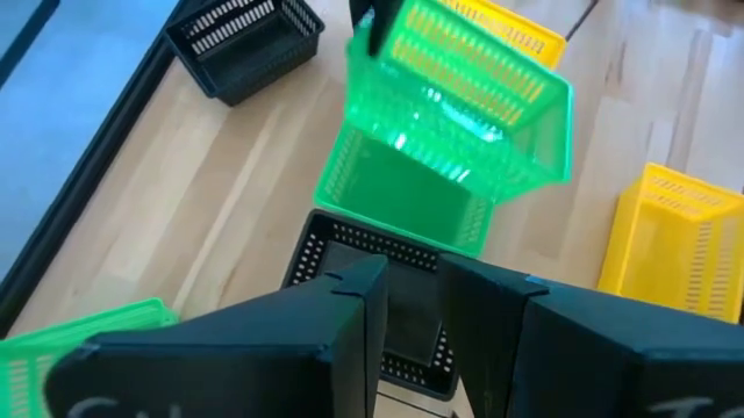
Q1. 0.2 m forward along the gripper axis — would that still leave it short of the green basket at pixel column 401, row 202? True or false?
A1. True

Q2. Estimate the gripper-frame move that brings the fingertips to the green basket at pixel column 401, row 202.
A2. Right by 0.019 m / down by 0.082 m / forward by 0.314 m

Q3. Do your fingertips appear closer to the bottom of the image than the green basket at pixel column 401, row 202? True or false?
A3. True

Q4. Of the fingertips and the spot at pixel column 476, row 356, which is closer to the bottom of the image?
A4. The spot at pixel column 476, row 356

